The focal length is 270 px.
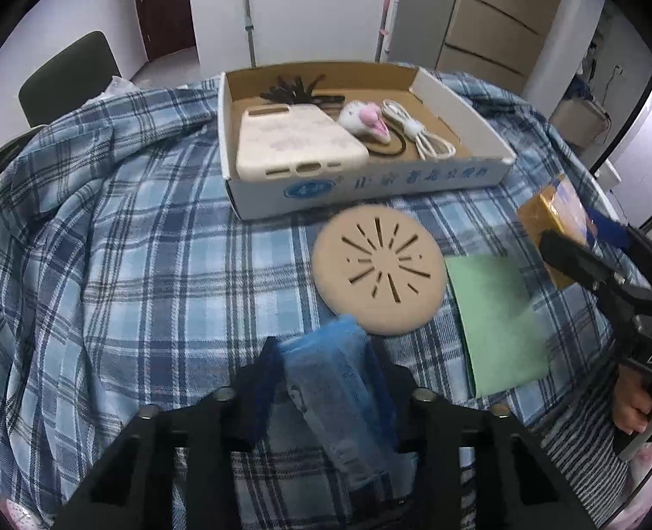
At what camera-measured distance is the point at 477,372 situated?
0.127 metres

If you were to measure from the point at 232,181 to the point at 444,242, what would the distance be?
0.477 ft

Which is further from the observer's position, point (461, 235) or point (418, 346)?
point (461, 235)

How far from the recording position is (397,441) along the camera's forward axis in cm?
6.2

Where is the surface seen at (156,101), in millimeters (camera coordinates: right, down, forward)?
(-173, -170, 191)

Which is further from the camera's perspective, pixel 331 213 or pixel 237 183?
pixel 331 213

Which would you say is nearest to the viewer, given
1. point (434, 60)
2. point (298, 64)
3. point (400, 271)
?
point (400, 271)

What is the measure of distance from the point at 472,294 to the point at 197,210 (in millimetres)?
199

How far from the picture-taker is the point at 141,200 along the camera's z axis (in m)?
0.173

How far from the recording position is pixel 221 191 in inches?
7.22

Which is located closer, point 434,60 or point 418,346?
point 418,346

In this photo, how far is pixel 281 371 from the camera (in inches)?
4.28

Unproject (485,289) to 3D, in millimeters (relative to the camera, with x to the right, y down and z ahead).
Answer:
(109, 16, 156)

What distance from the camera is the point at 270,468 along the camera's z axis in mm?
104

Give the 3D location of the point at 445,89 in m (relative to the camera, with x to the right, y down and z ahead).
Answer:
(0.138, -0.204, 0.233)

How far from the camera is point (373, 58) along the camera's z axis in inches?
41.72

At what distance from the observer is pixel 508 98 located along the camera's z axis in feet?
0.821

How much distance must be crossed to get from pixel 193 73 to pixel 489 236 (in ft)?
6.009

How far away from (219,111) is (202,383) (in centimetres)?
18.6

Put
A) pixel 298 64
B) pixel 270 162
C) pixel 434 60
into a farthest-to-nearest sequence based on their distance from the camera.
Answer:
1. pixel 434 60
2. pixel 298 64
3. pixel 270 162

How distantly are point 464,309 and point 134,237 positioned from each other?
234 mm

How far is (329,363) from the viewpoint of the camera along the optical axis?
0.349 ft

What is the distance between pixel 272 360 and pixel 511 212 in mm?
240
